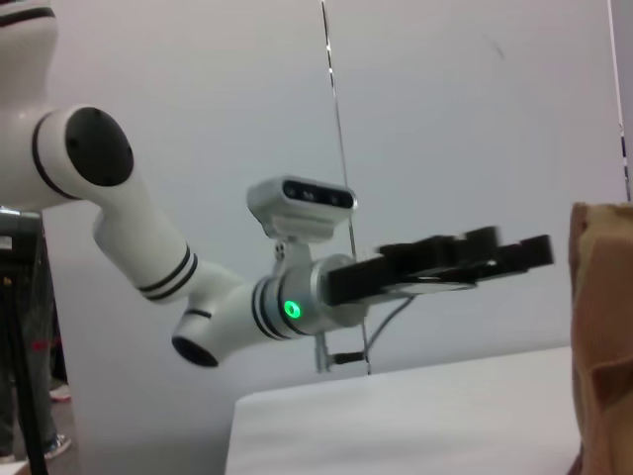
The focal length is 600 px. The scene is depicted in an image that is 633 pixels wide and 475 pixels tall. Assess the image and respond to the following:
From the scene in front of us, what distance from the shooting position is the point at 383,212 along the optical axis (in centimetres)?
88.7

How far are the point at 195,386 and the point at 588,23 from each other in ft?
2.600

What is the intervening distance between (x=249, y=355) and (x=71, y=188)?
45.3 centimetres

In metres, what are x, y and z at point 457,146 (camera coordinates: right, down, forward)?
(0.200, -0.137, 0.895)

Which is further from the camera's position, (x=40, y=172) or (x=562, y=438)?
(x=562, y=438)

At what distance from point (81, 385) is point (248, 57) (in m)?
0.518

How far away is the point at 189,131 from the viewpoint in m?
0.848

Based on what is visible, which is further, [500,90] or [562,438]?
[500,90]

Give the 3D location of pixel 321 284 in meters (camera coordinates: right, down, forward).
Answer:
(-0.001, 0.039, 0.514)

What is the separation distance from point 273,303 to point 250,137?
0.377 metres

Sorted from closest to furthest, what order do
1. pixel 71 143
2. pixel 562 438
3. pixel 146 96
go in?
pixel 71 143, pixel 562 438, pixel 146 96

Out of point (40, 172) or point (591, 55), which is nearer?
point (40, 172)

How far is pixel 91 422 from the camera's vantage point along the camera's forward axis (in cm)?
85.5

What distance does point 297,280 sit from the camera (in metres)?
0.534

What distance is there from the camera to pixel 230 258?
0.866 metres

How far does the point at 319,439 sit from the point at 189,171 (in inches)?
15.99

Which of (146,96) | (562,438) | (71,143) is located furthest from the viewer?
(146,96)

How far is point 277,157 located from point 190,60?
0.588ft

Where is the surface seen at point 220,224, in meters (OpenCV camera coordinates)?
(-0.148, -0.021, 0.861)

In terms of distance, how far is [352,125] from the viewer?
87.3 cm

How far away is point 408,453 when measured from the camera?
0.655 m

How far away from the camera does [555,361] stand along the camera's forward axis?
2.897 feet

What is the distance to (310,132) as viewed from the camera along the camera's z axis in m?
0.867
